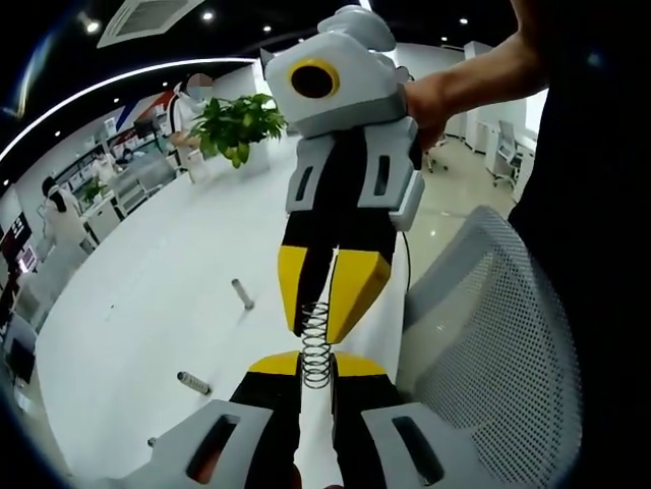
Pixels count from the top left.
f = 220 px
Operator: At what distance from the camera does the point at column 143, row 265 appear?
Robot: ~0.422 m
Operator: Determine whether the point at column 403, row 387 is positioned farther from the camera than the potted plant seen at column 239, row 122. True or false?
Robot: false
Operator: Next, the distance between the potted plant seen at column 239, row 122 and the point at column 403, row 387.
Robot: ~0.766 m
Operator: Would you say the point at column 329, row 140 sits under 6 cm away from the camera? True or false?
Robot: false
